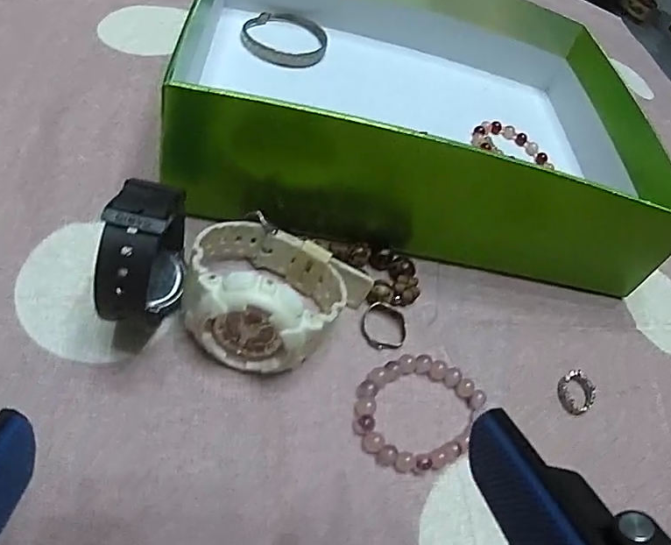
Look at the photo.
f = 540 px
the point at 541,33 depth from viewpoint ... 0.37 m
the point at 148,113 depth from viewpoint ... 0.27 m
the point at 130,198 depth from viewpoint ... 0.16 m
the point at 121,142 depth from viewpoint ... 0.26 m
